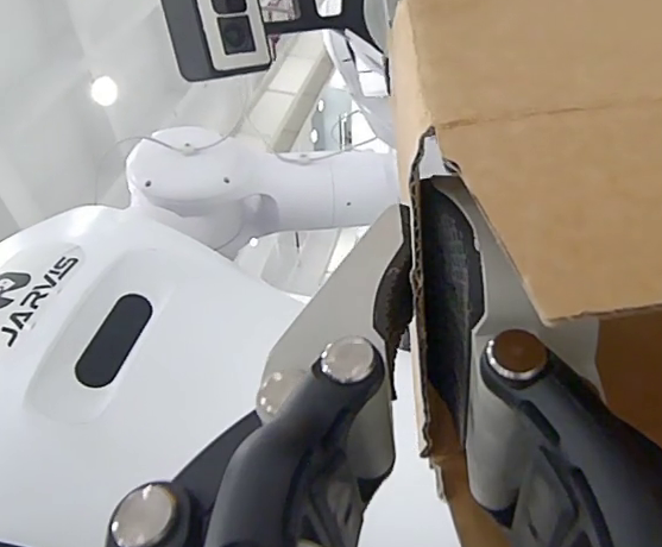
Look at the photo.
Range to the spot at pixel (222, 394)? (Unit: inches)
16.5
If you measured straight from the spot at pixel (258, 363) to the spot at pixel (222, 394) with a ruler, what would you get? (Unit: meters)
0.033
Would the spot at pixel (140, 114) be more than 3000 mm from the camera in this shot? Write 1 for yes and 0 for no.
1
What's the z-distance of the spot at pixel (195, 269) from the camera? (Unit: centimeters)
46.9
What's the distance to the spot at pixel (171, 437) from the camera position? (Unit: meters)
0.395
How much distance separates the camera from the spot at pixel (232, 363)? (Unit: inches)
17.0
